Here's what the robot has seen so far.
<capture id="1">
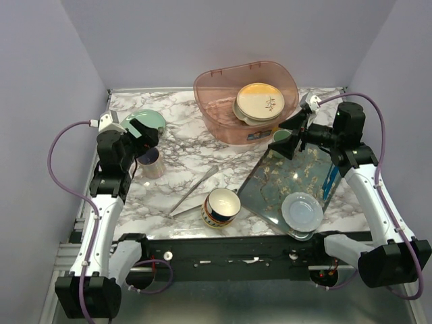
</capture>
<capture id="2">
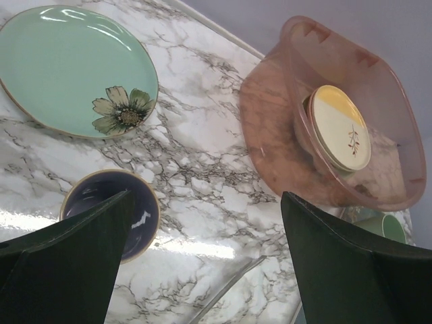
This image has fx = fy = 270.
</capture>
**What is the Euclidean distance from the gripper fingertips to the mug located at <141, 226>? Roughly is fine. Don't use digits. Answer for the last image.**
Fourteen centimetres.

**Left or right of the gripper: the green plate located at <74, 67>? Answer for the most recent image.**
Left.

